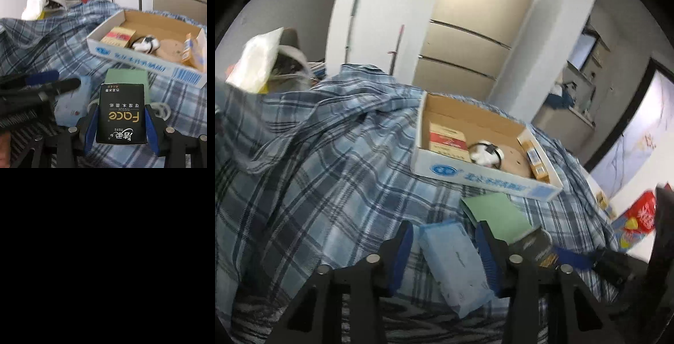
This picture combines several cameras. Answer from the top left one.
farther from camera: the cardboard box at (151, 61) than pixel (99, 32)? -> No
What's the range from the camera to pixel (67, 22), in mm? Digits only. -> 332
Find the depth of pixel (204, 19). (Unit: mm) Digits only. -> 652
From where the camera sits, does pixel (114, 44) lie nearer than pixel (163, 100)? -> No
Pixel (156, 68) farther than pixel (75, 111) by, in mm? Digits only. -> 28
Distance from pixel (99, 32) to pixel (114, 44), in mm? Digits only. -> 57
